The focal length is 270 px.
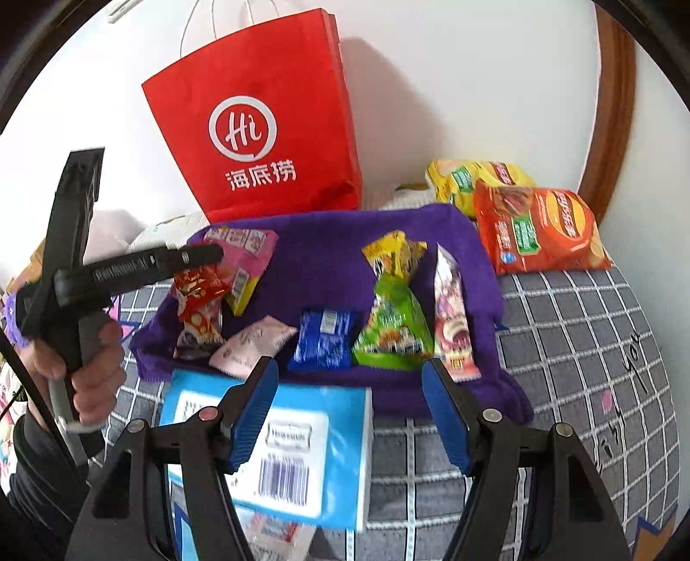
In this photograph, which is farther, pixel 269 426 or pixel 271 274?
pixel 271 274

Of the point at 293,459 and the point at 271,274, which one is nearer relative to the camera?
the point at 293,459

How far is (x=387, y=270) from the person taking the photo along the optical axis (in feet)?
0.77

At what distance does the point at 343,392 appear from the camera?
14.8 cm

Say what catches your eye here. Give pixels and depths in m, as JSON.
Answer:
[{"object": "blue packet", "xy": [325, 339], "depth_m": 0.217}, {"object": "purple cloth tray", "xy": [327, 258], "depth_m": 0.298}, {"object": "red paper bag", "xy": [259, 120], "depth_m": 0.226}, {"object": "blue box", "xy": [302, 452], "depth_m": 0.127}, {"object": "green packet", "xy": [392, 323], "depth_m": 0.178}]

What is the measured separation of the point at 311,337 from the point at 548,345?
8.68 inches

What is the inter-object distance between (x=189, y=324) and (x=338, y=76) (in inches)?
10.81

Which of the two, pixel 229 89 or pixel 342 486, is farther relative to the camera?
pixel 229 89

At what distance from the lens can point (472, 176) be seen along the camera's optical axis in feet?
0.95

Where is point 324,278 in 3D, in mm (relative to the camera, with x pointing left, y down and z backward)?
(28, -17, -280)

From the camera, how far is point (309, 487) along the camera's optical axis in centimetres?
11.5

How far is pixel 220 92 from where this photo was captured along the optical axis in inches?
7.63

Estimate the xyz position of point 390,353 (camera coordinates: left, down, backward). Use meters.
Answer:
(-0.030, 0.044, -0.193)

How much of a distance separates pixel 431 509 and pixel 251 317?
0.782ft

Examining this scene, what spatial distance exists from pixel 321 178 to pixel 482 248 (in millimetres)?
194

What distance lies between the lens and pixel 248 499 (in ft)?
0.37

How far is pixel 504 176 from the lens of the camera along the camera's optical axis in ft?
0.96

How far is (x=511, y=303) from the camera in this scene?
9.04 inches
